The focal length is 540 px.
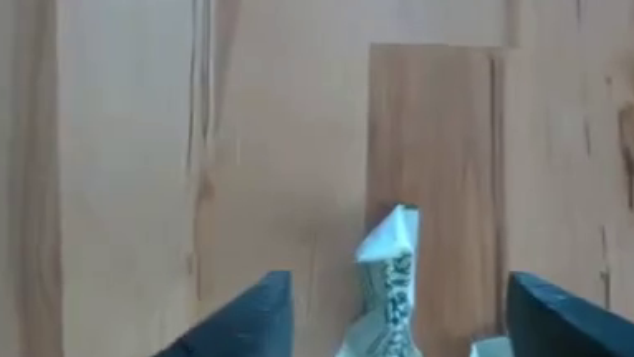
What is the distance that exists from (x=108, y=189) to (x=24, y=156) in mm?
25

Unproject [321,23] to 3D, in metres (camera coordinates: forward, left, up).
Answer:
(0.156, -0.002, 0.044)

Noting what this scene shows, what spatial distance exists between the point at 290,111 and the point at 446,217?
0.180ft

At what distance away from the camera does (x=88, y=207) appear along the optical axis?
6.29 inches

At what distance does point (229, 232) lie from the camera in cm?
15.9

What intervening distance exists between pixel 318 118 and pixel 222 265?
0.168ft

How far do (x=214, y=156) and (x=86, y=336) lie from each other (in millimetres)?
65

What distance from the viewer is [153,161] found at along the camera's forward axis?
6.24 inches

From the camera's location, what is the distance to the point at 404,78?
0.155 m

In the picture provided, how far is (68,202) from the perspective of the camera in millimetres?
160

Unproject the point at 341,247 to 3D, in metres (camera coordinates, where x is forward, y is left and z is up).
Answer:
(0.158, -0.008, -0.020)

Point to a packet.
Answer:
(386, 306)

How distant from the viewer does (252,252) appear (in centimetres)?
15.9

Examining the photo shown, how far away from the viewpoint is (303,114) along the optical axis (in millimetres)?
157

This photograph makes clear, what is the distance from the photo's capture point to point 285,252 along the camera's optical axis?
15.8 cm
